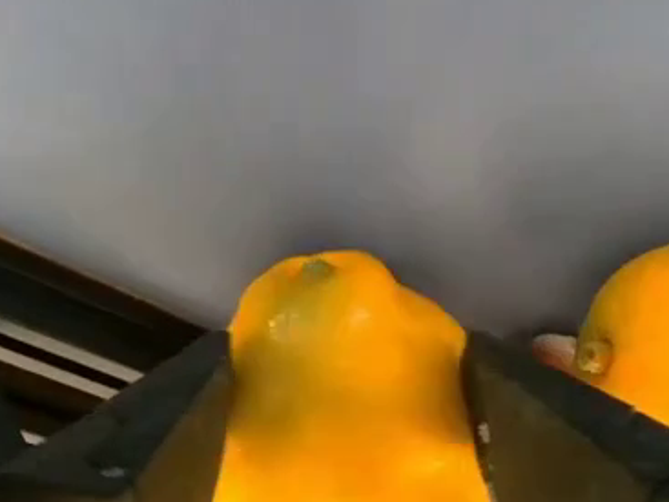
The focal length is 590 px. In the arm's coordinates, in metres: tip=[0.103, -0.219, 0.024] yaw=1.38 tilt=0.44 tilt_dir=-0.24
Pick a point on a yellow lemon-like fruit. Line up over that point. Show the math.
Yellow lemon-like fruit: at (329, 411)
Going straight down, the gripper lands at: (329, 355)
Gap right in the image: about -0.001 m
Gap up in the image: about 0.009 m, ignoring height (the point only appears below the landing spot because of the viewpoint)
Image right, in the arm's axes = (cos(yaw), sin(yaw)) = (cos(1.38), sin(1.38)) = (0.190, 0.982)
Image up, in the arm's axes = (-sin(yaw), cos(yaw)) = (-0.982, 0.190)
Move = gap right * image right + gap up * image up = -0.001 * (0.190, 0.982) + 0.009 * (-0.982, 0.190) = (-0.009, 0.001) m
Target = tip + move = (0.103, -0.219) + (-0.009, 0.001) = (0.094, -0.218) m
Distance to move = sqrt((-0.009)^2 + 0.001^2) = 0.009 m
Lined up before moving (within 0.02 m)? 0.009 < 0.02, so yes
